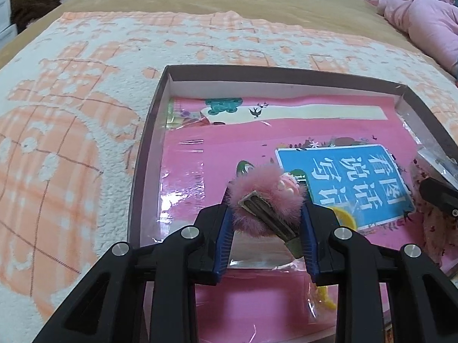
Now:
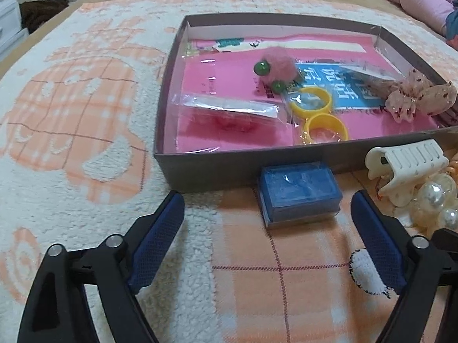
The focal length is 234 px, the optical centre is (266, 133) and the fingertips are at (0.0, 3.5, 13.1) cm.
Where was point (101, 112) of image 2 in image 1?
[59, 217]
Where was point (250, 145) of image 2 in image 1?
[249, 294]
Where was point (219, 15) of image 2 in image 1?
[212, 67]
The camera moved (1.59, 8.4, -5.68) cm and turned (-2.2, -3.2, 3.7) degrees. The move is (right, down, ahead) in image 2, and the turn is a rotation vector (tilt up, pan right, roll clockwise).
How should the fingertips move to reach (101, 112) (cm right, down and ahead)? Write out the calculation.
Same point in image 1: (59, 217)
Lens distortion: too large to triangulate
Depth ≈ 17.5 cm
Right of the camera ≈ -15.1 cm
Down from the camera ≈ -1.9 cm
Offset = (right, down, depth) − fingertips = (-15.1, -1.9, 17.5) − (0.0, 3.5, 13.1) = (-15.1, -5.4, 4.4) cm
Between the fingers? no
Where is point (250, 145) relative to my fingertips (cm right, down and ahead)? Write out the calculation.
Same point in image 1: (249, 294)
Lens distortion: too large to triangulate
Depth ≈ 17.1 cm
Right of the camera = (x − centre x) × depth / focal length = (250 − 266) × 17.1 / 234 = -1.2 cm
Down from the camera = (y − centre y) × depth / focal length = (145 − 133) × 17.1 / 234 = 0.9 cm
Offset = (right, down, depth) − fingertips = (-1.2, 0.9, 17.1) − (0.0, 3.5, 13.1) = (-1.2, -2.6, 4.0) cm
Between the fingers? no
